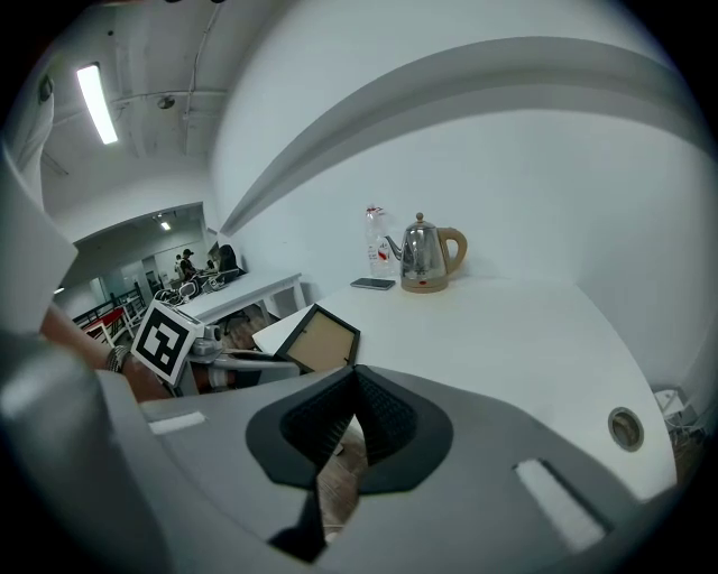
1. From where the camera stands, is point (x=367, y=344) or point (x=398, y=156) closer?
point (x=367, y=344)
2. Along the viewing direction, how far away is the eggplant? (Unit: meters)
not visible
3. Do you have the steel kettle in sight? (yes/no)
yes
